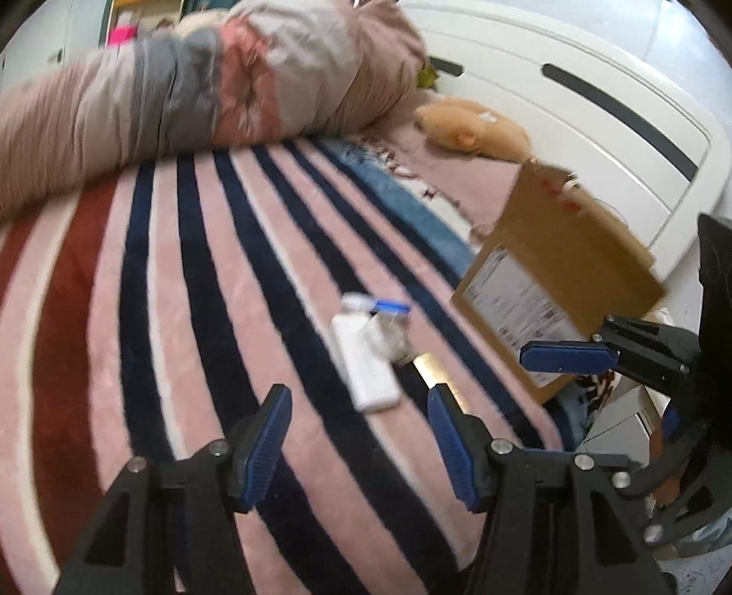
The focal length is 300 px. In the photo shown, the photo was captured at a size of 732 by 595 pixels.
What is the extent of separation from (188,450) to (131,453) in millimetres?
44

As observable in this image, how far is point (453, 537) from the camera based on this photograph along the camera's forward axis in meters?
0.150

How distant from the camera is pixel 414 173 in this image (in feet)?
1.787

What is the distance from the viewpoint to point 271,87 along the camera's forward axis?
39.2cm

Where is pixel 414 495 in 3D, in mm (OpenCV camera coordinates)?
(34, 134, 167)

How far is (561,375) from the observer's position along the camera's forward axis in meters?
0.222

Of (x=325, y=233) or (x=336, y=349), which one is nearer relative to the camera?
(x=336, y=349)

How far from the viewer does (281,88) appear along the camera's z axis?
398mm

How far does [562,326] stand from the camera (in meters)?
0.210

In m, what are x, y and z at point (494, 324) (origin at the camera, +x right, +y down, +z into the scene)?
(0.127, 0.025, 0.275)

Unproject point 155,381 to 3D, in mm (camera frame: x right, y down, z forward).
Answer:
(-152, 59, 168)

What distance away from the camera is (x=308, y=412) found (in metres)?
0.193

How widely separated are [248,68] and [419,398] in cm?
54.2

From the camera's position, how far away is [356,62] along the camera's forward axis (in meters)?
0.415

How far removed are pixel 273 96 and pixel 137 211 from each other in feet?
0.964

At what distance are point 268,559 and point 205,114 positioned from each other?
21.82 inches

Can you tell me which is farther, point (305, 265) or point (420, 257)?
point (420, 257)

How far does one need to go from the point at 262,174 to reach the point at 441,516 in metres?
0.478

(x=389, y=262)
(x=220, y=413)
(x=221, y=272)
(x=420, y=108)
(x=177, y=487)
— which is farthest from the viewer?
(x=420, y=108)

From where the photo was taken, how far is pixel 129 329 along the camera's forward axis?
0.187 metres

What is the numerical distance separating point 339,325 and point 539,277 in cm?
17.2

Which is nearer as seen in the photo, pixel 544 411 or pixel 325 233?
pixel 544 411

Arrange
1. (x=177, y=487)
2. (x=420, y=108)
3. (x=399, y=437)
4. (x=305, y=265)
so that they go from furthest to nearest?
(x=420, y=108), (x=305, y=265), (x=399, y=437), (x=177, y=487)
